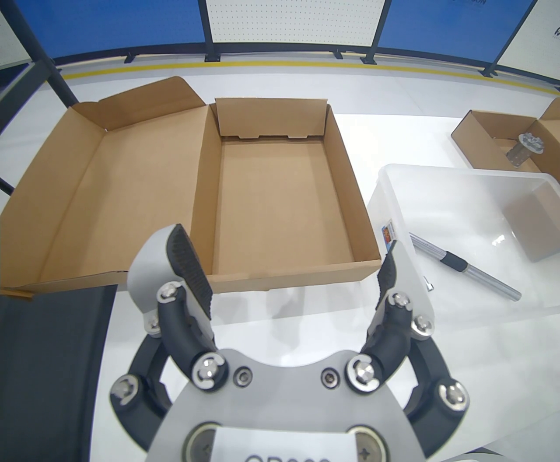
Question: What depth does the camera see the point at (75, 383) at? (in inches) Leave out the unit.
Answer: 8.4

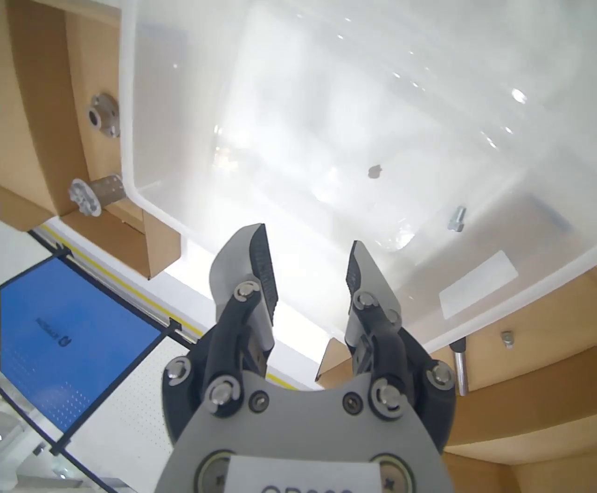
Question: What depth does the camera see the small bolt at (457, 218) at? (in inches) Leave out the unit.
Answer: 7.8

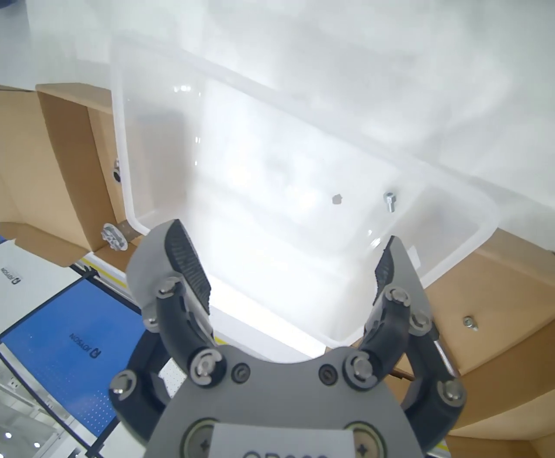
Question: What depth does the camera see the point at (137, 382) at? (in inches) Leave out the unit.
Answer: 2.7

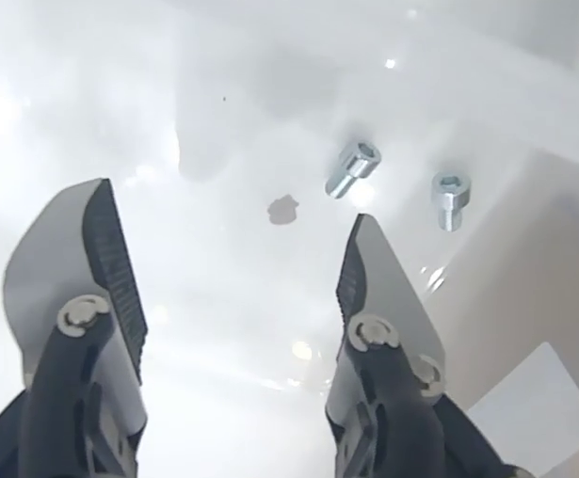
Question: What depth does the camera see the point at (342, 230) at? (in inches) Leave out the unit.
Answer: 7.1

